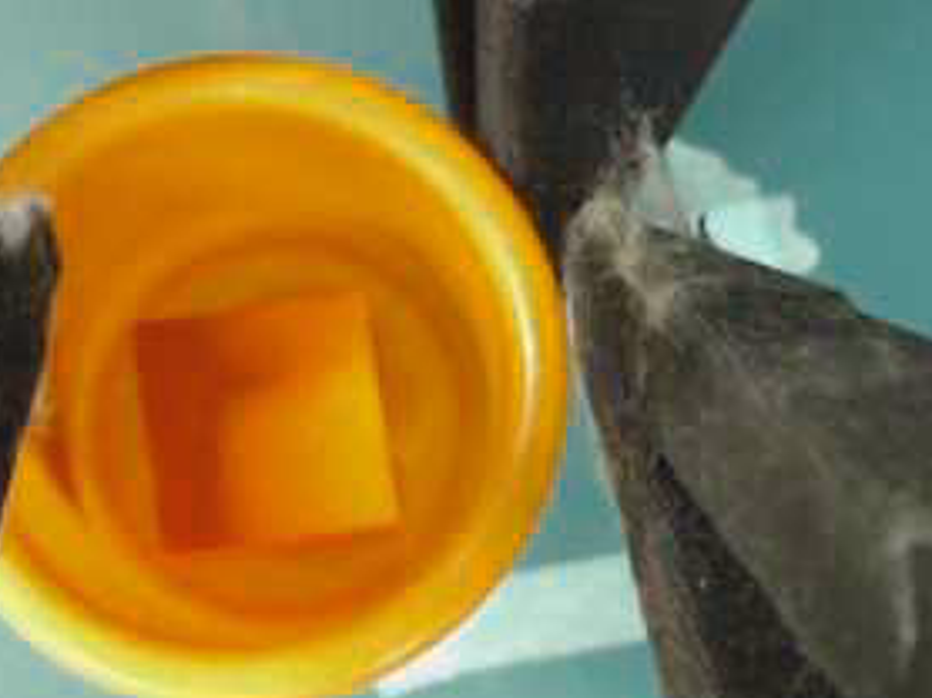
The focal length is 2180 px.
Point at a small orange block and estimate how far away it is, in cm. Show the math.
Pixel: (266, 427)
Edge pixels: (246, 308), (282, 543)
Size in the image = √((282 - 246)² + (543 - 308)²) = 238 px
True size ≈ 2.2 cm
Depth = focal length · true size / size in the image = 2180 · 2.2 / 238 = 20.2 cm
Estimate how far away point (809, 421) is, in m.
0.11
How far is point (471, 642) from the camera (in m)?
0.30
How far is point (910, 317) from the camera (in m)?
0.30
